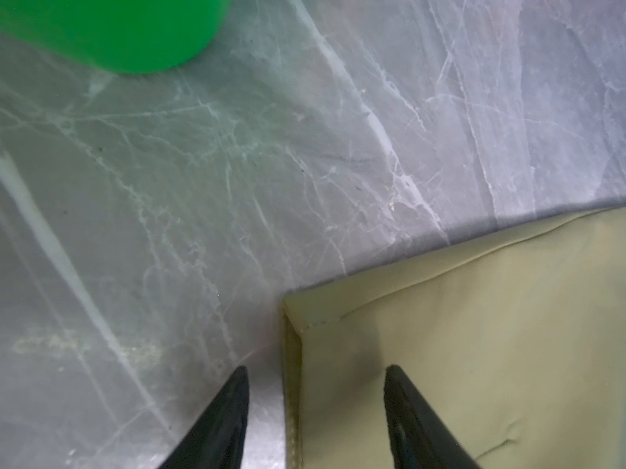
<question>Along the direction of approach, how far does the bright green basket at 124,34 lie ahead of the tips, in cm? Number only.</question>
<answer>2.8</answer>
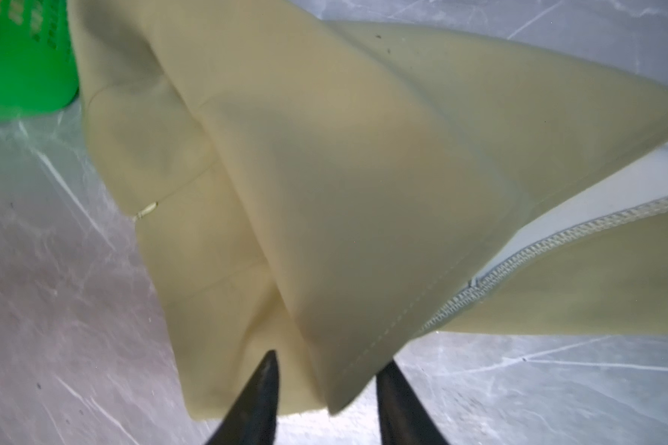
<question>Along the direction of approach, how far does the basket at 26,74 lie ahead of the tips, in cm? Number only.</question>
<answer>16.2</answer>
